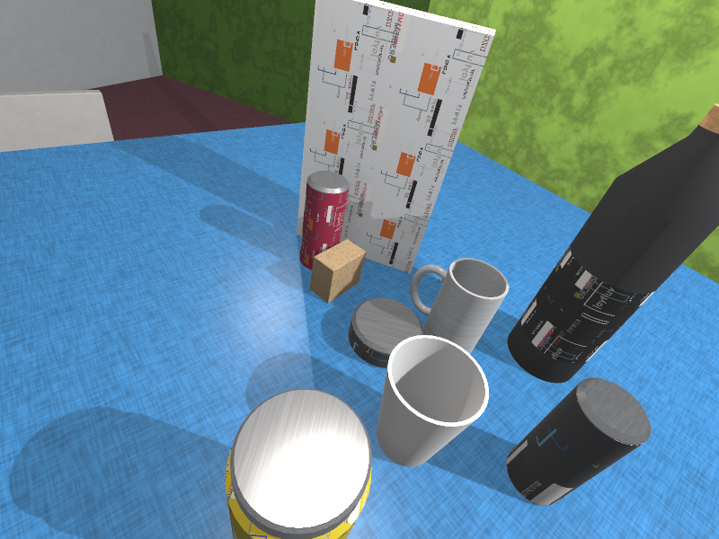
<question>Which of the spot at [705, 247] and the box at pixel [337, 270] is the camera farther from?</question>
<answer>spot at [705, 247]</answer>
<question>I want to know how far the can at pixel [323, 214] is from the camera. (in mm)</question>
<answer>463</answer>
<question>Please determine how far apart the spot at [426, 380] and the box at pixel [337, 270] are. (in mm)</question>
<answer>170</answer>
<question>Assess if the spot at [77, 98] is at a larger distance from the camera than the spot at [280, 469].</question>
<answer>Yes</answer>
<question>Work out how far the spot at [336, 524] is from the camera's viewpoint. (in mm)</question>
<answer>184</answer>
